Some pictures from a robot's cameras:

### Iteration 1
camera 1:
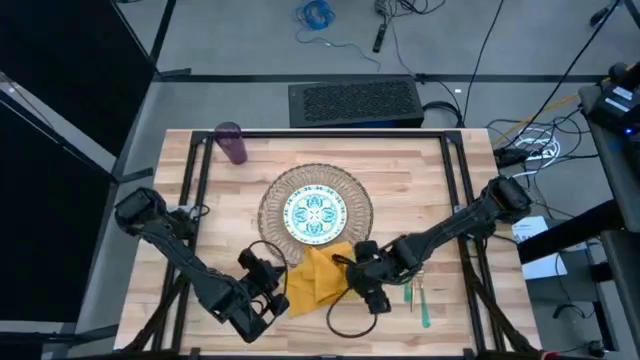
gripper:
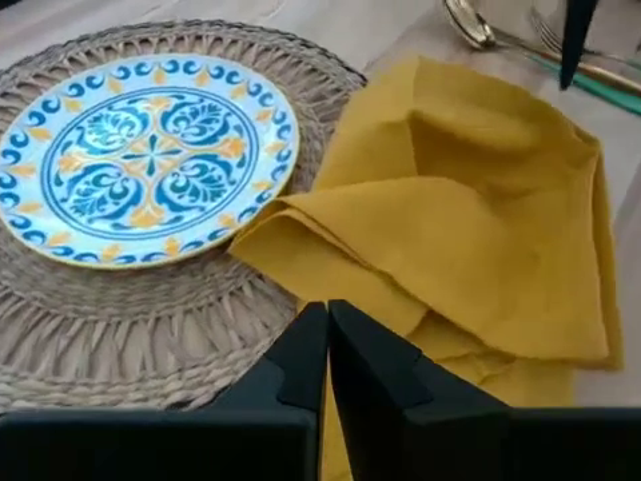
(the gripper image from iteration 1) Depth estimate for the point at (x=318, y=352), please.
7.5 centimetres


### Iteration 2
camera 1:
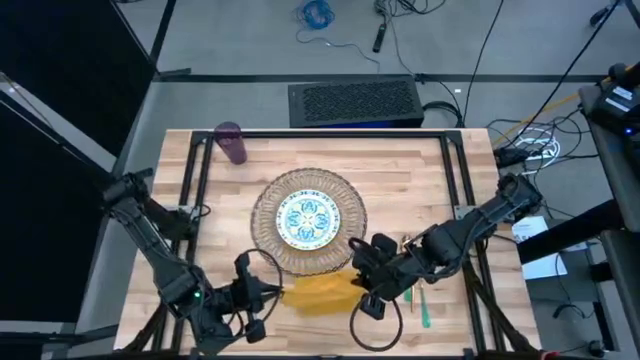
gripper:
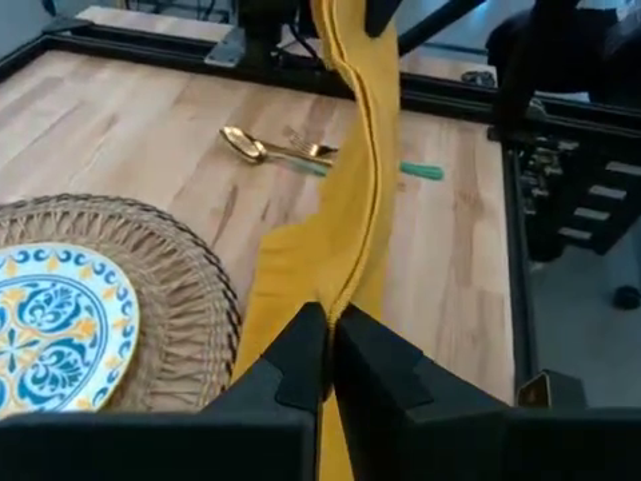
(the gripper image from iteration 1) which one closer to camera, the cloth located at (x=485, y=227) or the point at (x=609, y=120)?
the cloth located at (x=485, y=227)

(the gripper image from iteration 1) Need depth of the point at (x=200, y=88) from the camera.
34.1 centimetres

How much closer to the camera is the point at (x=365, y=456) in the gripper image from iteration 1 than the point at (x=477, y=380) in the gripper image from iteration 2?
29.5 centimetres

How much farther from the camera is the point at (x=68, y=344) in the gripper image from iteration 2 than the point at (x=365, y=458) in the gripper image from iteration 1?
26.3 centimetres

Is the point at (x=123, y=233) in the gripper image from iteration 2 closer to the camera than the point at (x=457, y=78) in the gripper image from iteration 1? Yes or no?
no

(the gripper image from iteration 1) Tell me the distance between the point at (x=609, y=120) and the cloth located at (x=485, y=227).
20.3 centimetres

